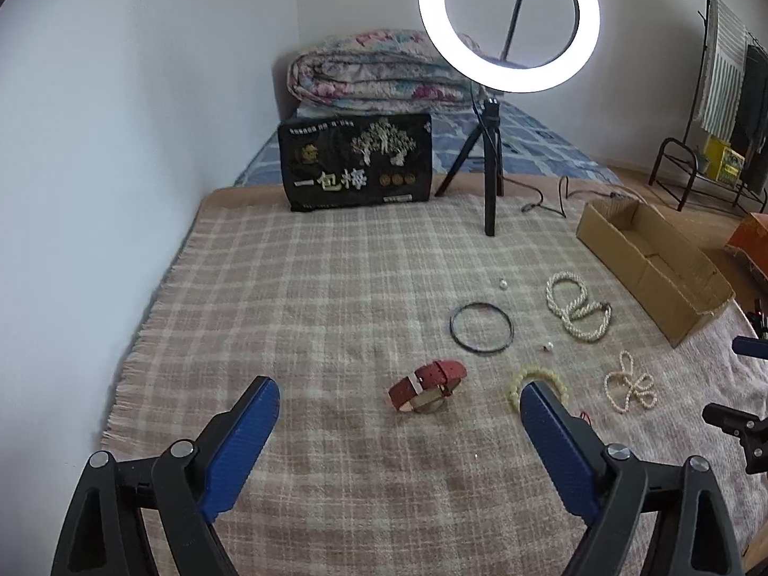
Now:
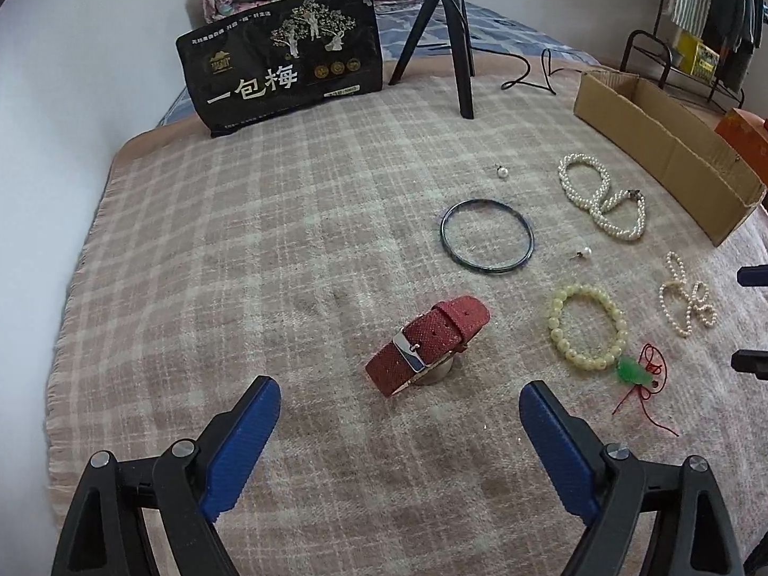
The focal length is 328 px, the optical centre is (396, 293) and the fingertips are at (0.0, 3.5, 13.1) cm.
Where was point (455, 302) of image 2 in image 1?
[447, 361]
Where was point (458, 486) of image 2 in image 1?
[431, 477]
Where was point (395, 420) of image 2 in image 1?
[399, 429]
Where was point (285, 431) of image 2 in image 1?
[328, 425]
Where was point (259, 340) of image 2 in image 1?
[319, 367]
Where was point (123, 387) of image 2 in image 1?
[207, 377]
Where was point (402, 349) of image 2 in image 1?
[411, 381]
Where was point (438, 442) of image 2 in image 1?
[424, 446]
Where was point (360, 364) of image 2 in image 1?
[383, 392]
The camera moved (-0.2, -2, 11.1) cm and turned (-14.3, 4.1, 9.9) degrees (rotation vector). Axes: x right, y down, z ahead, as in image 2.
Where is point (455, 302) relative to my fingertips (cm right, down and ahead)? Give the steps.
In image 1: (447, 361)
Lens distortion: too large to triangulate
Depth ≈ 14.5 cm
Right of the camera = (x − centre x) × depth ÷ focal length = (455 − 396) × 14.5 ÷ 328 = 2.6 cm
Down from the camera = (y − centre y) × depth ÷ focal length = (302 − 293) × 14.5 ÷ 328 = 0.4 cm
Offset = (right, down, depth) − fingertips = (2.6, 0.4, 14.5) − (0.0, 3.5, 13.1) = (2.6, -3.1, 1.4) cm
Between the fingers? no
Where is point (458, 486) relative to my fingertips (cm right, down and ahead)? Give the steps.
In image 1: (431, 477)
Lens distortion: large, but it mostly cancels out here
Without the rotation = (431, 477) rotated by (14.3, -4.1, -9.9) degrees = (426, 375)
Shift in y = 375 − 486 = -111 px
Pixels from centre = 375 − 293 = 82 px
Depth = (focal length × move down − pixels from centre × move ahead) ÷ shift = (328 × (-2) − 82 × 11.1) ÷ (-111) = (-656 − 910.2) ÷ (-111) = -1566.2 ÷ (-111) = 14.1 cm
Right of the camera ≈ 3.1 cm
Down from the camera ≈ 9.7 cm
Offset = (right, down, depth) − fingertips = (3.1, 9.7, 14.1) − (0.0, 3.5, 13.1) = (3.1, 6.2, 1.0) cm
Between the fingers? no
